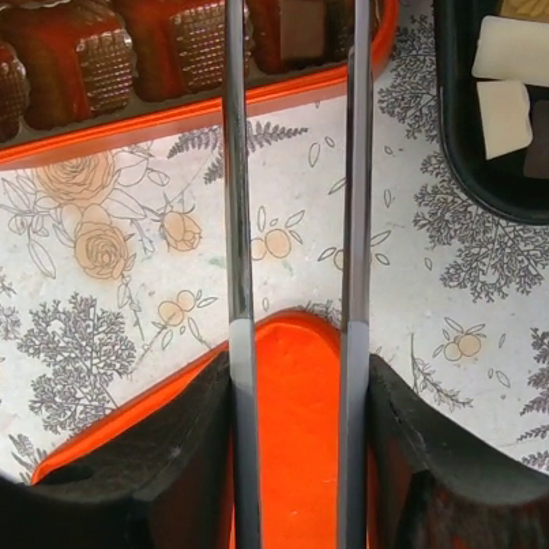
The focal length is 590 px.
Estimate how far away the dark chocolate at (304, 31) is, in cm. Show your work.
Real size ≈ 1.6 cm
Opposite edges: (279, 31), (326, 31)
Size in pixels = 326 - 279 = 47 px
Distance = focal length · real size / size in pixels = 590 · 1.6 / 47 = 20.1 cm
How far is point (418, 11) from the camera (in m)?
0.23
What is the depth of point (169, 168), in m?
0.26
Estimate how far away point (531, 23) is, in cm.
20.7
